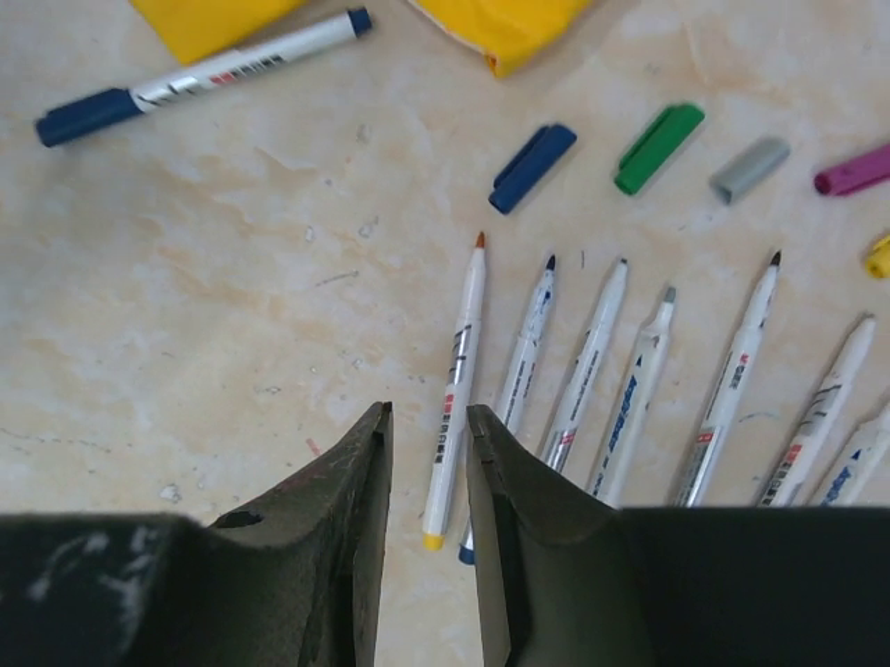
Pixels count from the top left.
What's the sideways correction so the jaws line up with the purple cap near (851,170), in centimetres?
Right: 16.9 centimetres.
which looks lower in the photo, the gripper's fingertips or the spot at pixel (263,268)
The gripper's fingertips.
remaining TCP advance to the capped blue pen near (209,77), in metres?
0.139 metres.
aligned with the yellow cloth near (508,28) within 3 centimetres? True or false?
False.
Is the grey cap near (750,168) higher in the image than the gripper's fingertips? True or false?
True.
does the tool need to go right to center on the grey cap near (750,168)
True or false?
True.
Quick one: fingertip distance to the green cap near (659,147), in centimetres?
14.9 centimetres.
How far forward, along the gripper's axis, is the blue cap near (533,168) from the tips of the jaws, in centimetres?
11.1 centimetres.
